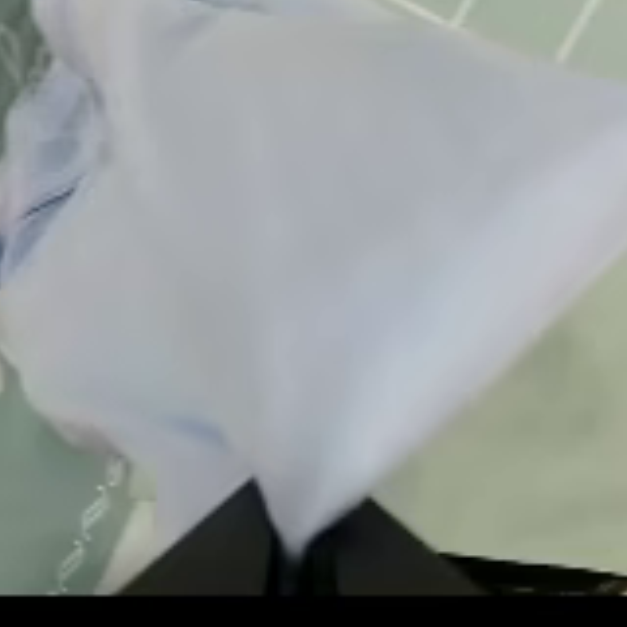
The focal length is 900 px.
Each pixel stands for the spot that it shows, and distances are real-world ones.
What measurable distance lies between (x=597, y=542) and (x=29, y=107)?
35.3 cm

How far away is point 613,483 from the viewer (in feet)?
1.501

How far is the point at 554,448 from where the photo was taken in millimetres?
451

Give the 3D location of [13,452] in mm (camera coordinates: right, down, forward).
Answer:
(-158, 73, 469)

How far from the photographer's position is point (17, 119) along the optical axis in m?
0.428

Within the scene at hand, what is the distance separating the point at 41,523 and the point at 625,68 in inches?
14.78

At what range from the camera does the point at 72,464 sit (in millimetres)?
471

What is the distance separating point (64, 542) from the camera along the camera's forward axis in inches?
18.80

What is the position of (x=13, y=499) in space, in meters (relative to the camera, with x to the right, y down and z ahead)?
(-0.159, 0.099, 0.473)

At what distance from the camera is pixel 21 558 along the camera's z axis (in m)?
0.478

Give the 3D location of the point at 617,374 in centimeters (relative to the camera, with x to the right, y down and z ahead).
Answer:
(15.0, 3.0, 45.0)

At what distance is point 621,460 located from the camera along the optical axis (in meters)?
0.457

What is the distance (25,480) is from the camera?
472 millimetres

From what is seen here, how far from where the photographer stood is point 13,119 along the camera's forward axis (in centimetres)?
43.1
